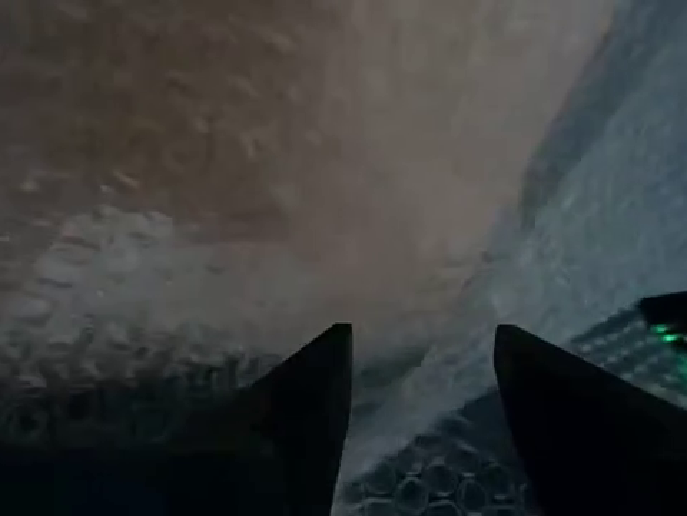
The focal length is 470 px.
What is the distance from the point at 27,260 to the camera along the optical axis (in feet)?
0.295

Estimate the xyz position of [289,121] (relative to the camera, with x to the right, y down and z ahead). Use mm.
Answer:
(-11, -28, 98)

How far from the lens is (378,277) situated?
140 mm

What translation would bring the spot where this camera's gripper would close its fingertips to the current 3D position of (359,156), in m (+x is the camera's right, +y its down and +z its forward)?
(-0.014, -0.045, 0.004)

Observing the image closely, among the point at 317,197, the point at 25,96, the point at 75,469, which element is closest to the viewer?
the point at 75,469

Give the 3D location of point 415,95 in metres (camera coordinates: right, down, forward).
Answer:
(0.017, -0.039, 0.109)

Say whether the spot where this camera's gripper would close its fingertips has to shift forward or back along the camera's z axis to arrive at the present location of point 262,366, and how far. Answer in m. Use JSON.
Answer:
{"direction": "forward", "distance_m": 0.029}

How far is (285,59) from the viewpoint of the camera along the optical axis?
0.090 metres

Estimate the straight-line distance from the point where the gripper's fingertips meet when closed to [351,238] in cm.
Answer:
3.5

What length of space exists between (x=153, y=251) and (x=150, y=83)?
0.115 ft

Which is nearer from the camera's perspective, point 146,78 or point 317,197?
point 146,78

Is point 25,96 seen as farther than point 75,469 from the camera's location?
Yes

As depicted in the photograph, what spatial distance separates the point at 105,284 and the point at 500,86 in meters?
0.106

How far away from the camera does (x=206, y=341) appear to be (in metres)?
0.122

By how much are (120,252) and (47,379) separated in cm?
3.5

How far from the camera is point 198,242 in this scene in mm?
105

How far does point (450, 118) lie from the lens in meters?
0.118

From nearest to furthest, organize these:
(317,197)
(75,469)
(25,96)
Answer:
1. (75,469)
2. (25,96)
3. (317,197)

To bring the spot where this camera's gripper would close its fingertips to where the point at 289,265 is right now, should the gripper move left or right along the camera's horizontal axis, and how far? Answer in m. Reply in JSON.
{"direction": "left", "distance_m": 0.032}

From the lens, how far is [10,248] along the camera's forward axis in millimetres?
87

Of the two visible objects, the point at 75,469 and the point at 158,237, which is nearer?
the point at 75,469

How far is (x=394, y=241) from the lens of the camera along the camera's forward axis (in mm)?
135

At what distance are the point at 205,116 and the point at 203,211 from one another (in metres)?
0.020

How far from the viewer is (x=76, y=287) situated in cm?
9.7

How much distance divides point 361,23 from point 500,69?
1.73 inches

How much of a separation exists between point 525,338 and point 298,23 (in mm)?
76

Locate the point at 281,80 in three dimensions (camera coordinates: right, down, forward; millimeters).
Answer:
(-12, -35, 92)
